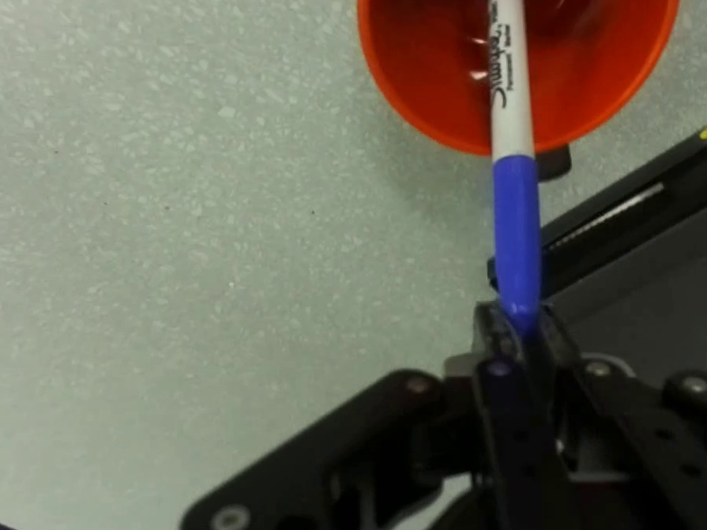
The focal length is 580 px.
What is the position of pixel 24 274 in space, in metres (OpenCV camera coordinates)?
(-0.201, 0.006, 0.375)

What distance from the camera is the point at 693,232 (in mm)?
228

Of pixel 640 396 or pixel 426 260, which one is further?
pixel 426 260

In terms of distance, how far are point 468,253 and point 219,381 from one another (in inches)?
8.25

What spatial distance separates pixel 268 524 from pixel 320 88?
0.22 m

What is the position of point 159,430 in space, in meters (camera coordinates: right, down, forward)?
(-0.152, 0.131, 0.471)

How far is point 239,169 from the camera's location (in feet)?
1.01

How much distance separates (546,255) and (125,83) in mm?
223

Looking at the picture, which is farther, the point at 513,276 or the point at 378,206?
the point at 378,206

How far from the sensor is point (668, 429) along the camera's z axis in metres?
0.09

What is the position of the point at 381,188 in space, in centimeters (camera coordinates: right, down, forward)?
(1.5, -4.0, 30.5)

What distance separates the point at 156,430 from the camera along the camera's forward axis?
47.2 centimetres

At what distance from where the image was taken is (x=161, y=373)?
1.395 ft

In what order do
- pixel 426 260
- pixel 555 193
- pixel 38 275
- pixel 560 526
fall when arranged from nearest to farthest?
pixel 560 526 < pixel 555 193 < pixel 426 260 < pixel 38 275

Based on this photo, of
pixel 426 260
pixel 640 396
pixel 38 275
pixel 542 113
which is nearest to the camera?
pixel 640 396

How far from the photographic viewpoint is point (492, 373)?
0.404ft

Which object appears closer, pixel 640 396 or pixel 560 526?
pixel 560 526

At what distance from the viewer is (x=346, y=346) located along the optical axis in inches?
15.30

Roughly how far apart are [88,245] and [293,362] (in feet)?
0.48

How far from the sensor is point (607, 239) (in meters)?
0.27

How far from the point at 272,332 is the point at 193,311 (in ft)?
0.17

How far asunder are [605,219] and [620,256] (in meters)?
0.03

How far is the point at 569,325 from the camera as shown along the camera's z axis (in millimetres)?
266
